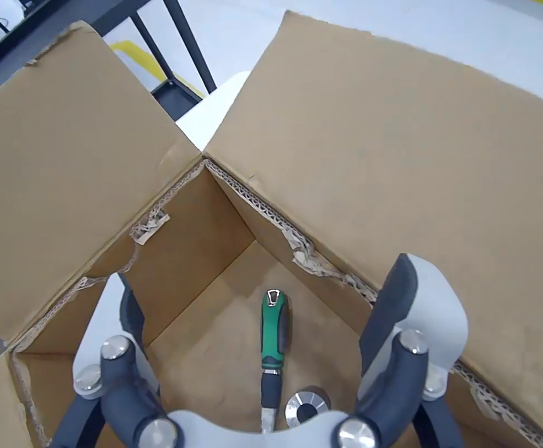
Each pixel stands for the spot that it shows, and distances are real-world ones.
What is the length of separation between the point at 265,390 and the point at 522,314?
228mm

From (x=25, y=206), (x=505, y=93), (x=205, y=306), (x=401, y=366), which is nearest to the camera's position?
(x=401, y=366)

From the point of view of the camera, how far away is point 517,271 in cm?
10.9

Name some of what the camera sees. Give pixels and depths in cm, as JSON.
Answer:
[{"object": "box", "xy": [421, 175], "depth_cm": 13.5}]

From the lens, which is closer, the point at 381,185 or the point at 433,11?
the point at 381,185

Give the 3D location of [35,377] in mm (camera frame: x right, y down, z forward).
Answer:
(-195, 126, 195)

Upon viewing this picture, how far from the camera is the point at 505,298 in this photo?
0.109 meters

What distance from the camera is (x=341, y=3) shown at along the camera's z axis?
1.546 meters

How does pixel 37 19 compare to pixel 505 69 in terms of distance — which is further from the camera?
pixel 505 69

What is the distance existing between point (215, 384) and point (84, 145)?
0.869ft

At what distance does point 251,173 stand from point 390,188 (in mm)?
93

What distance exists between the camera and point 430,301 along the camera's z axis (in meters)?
0.078

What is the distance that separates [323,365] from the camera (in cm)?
26.3

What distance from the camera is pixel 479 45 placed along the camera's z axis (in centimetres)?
120.4

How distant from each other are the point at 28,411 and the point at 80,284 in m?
0.097

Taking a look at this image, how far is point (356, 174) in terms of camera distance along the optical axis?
0.496 ft

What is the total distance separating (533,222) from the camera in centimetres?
11.0

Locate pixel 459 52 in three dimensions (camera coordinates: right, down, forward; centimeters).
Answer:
(85.6, -78.2, 121.4)
